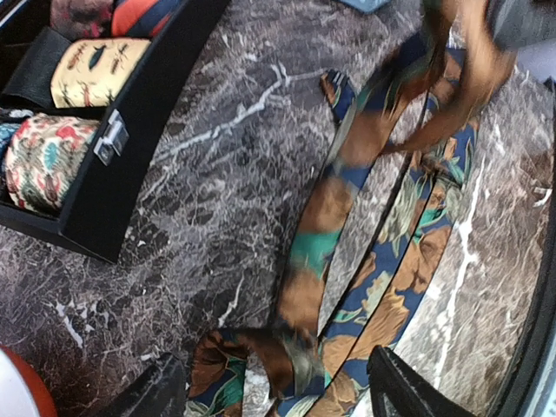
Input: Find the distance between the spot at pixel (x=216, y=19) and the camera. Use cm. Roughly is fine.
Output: 29 centimeters
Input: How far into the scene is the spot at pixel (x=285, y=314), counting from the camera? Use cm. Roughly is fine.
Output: 19 centimeters
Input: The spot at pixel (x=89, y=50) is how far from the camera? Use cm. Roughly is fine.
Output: 17 centimeters
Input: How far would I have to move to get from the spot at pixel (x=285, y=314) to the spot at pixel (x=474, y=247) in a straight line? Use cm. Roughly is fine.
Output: 18 centimeters
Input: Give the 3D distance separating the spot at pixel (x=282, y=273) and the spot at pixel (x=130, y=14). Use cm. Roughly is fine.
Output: 25 centimeters
